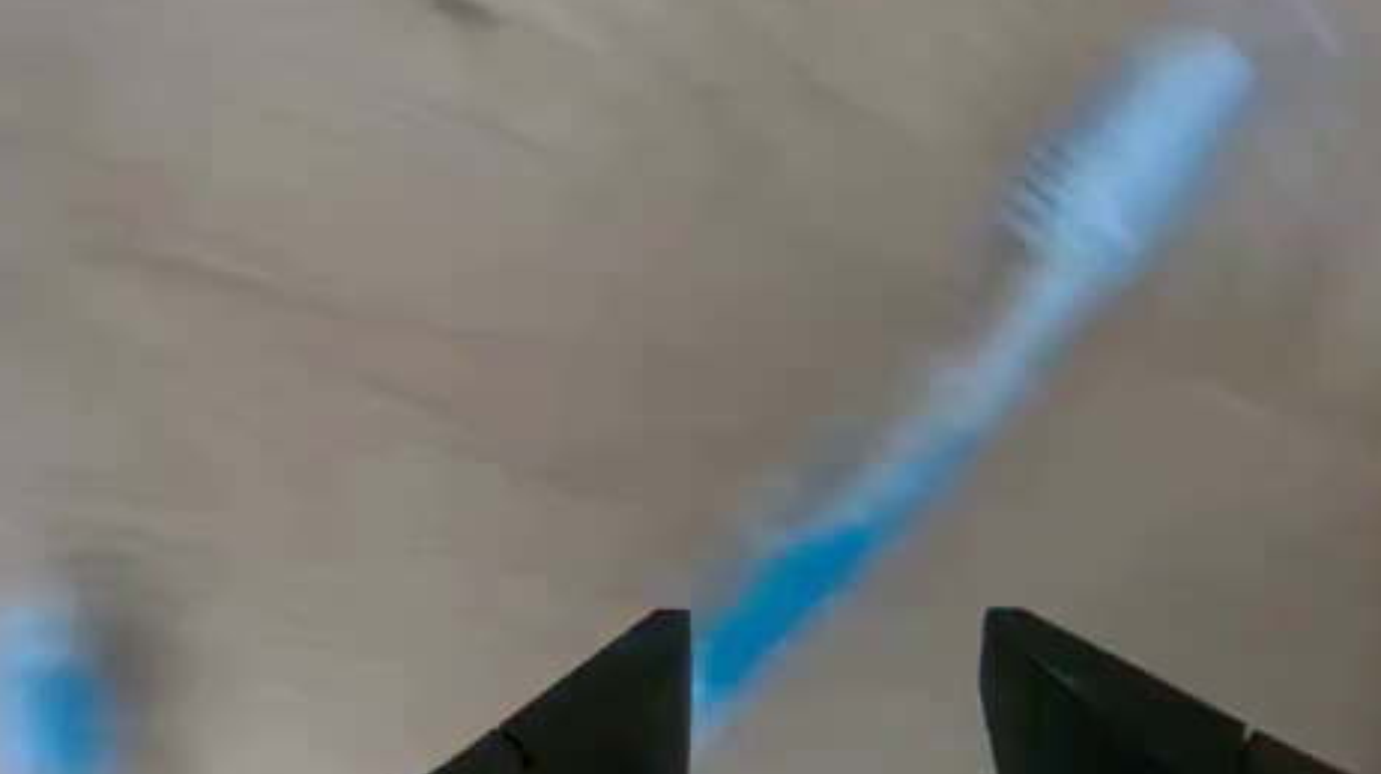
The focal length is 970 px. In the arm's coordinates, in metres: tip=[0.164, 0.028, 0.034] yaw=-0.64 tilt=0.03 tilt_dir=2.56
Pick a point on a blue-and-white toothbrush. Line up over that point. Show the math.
Blue-and-white toothbrush: pixel (934, 446)
Spot straight below the gripper: (820, 504)
Gap right in the image ~ 0.016 m
Gap up in the image ~ 0.009 m
Image right, in the arm's axes = (cos(yaw), sin(yaw)) = (cos(-0.64), sin(-0.64)) = (0.802, -0.597)
Image up, in the arm's axes = (-sin(yaw), cos(yaw)) = (0.597, 0.802)
Move = gap right * image right + gap up * image up = 0.016 * (0.802, -0.597) + 0.009 * (0.597, 0.802) = (0.018, -0.002) m
Goal = tip + move = (0.164, 0.028) + (0.018, -0.002) = (0.182, 0.026) m
Length of the move = sqrt(0.018**2 + (-0.002)**2) = 0.018 m
Lined up before the move (within 0.02 m)? 0.018 < 0.02, so yes
